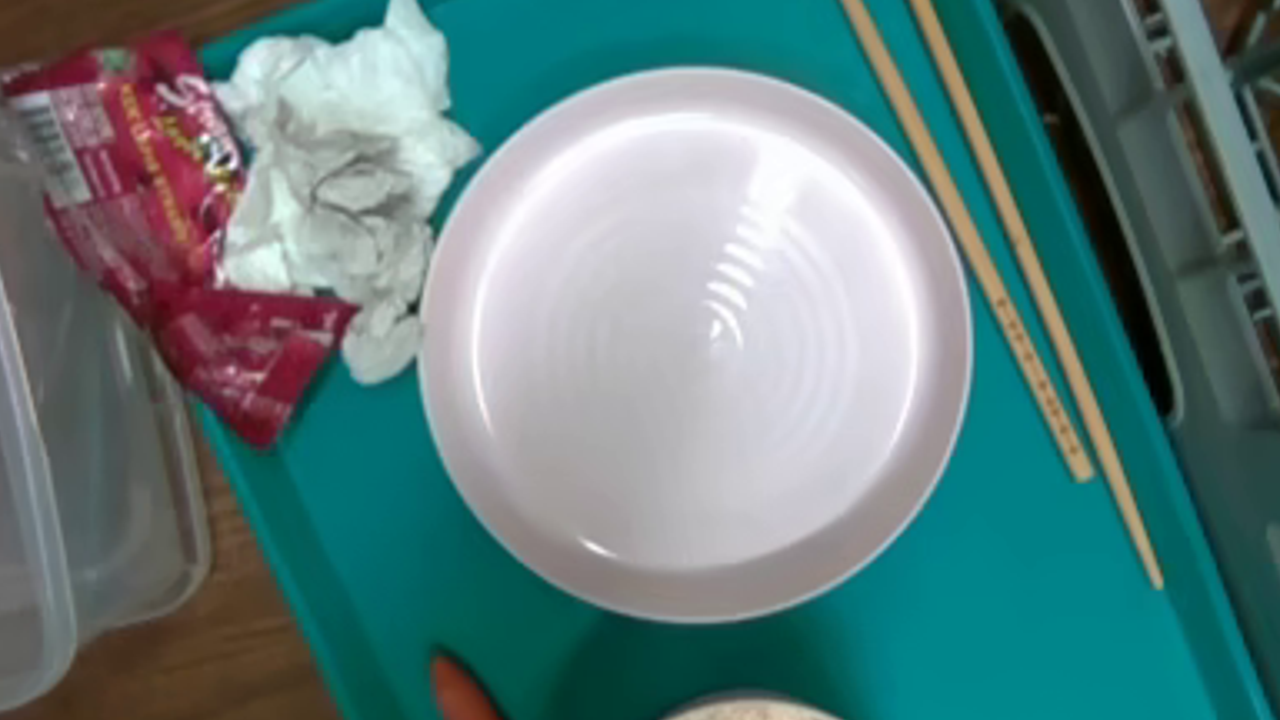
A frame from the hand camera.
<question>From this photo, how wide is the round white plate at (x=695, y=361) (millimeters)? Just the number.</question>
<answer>184</answer>
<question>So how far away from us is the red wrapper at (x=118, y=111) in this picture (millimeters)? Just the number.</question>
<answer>338</answer>
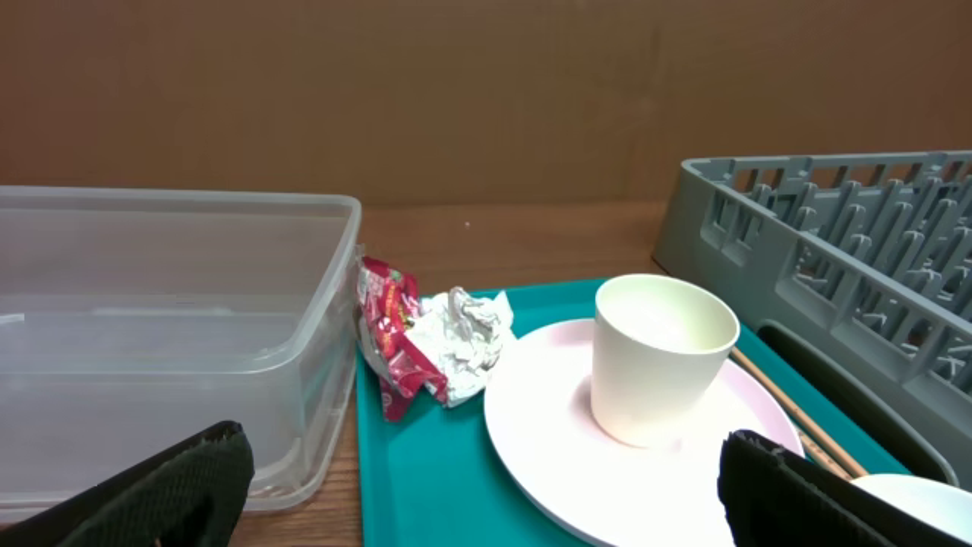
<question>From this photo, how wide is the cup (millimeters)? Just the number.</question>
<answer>66</answer>
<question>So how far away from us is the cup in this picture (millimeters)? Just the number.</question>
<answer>303</answer>
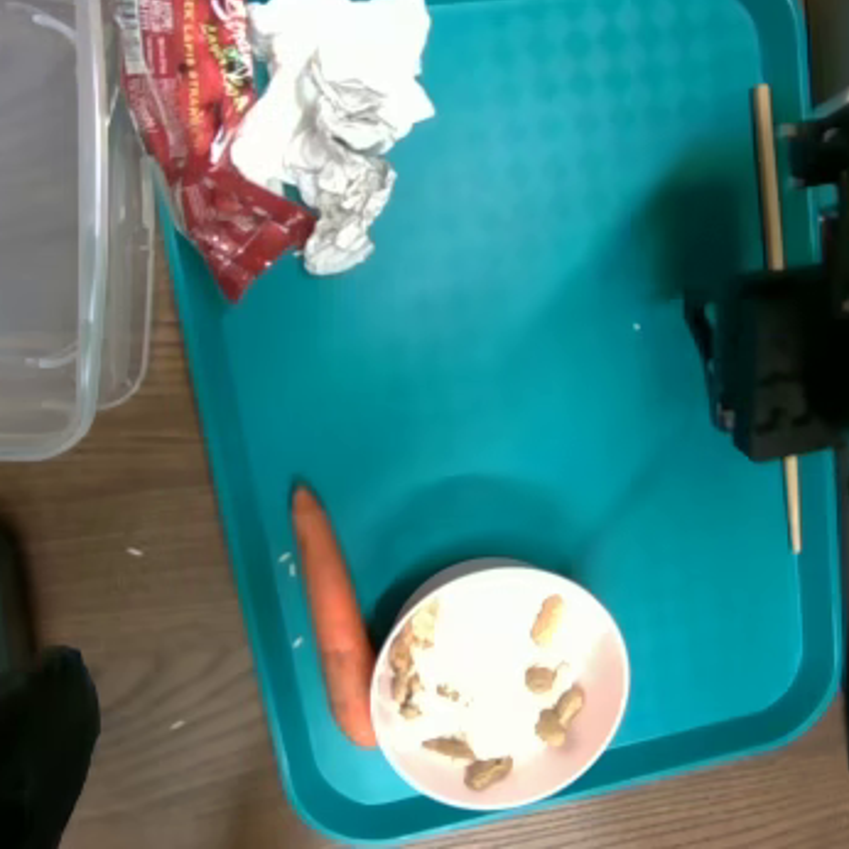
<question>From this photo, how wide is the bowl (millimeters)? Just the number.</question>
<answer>117</answer>
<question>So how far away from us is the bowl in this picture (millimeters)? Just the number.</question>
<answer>391</answer>
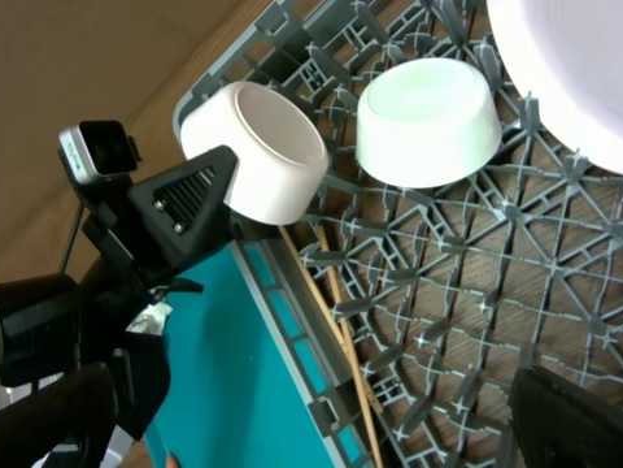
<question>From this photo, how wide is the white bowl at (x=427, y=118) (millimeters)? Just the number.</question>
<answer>107</answer>
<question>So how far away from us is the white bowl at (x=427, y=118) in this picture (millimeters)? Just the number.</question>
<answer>315</answer>
